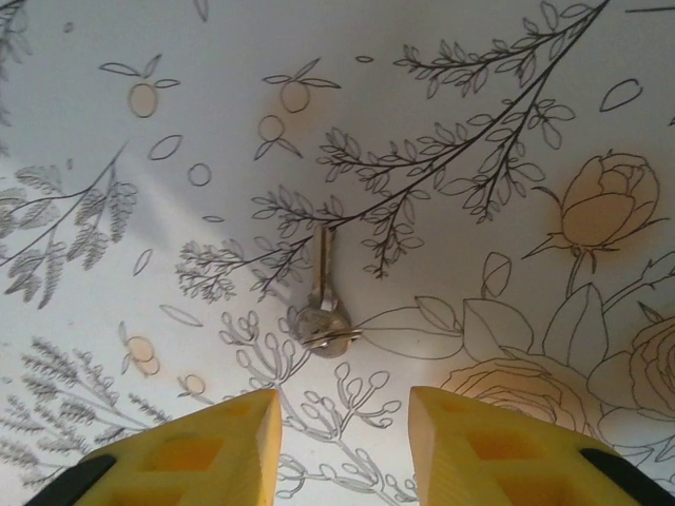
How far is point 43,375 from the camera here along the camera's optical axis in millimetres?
144

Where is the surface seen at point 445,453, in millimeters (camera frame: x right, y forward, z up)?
(17, 65, -32)

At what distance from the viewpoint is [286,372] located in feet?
0.371

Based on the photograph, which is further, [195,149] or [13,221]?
[13,221]

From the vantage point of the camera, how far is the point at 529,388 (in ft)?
0.310

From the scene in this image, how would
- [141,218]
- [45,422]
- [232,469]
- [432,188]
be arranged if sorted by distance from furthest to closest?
[45,422] → [141,218] → [432,188] → [232,469]

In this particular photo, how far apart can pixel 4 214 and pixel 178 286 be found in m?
0.063

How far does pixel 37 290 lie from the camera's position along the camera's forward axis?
0.132m

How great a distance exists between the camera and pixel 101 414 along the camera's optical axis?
141mm

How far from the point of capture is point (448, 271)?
0.301ft

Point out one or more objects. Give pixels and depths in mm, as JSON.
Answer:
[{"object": "key", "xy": [325, 306], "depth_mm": 103}]

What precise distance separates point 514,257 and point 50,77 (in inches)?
4.86

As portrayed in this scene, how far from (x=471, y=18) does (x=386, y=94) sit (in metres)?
0.021

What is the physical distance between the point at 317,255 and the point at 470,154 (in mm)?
41

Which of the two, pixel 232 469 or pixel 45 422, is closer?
pixel 232 469

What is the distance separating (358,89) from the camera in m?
0.086

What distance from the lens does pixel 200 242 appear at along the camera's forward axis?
0.108 m

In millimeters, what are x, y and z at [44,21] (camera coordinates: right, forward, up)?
(-74, 102, 58)
